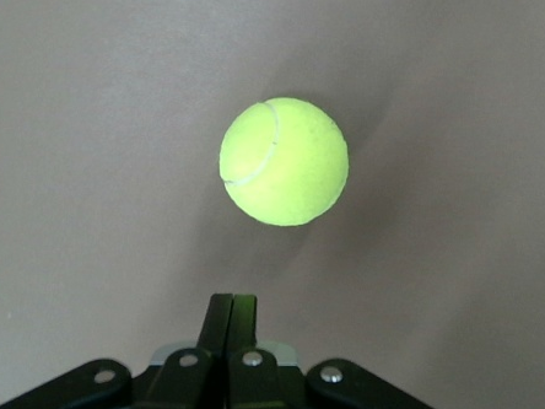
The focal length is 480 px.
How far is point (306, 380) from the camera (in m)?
0.11
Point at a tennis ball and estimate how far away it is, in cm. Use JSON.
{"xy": [285, 157], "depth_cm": 22.0}
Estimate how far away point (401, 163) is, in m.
0.27
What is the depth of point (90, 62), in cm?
26.4
